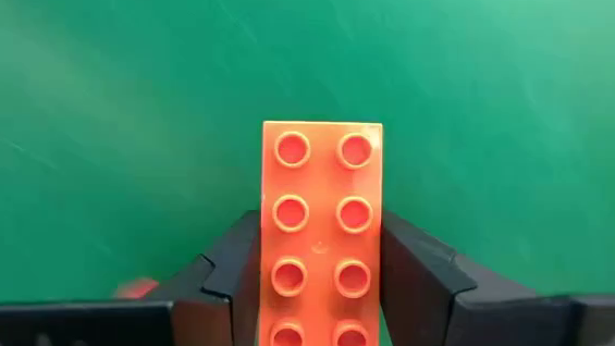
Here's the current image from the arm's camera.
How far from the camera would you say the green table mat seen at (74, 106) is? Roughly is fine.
around 6 in
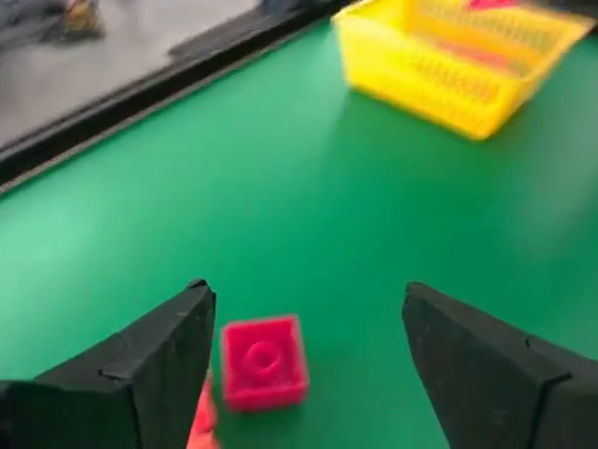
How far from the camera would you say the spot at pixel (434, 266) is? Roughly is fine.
around 9 in
